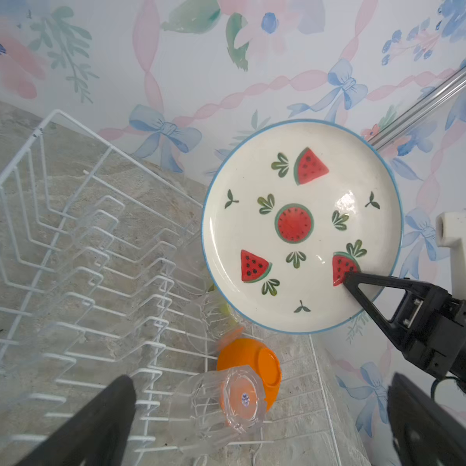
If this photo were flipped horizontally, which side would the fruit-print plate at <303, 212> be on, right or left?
left
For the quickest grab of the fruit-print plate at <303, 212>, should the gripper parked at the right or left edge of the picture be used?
right
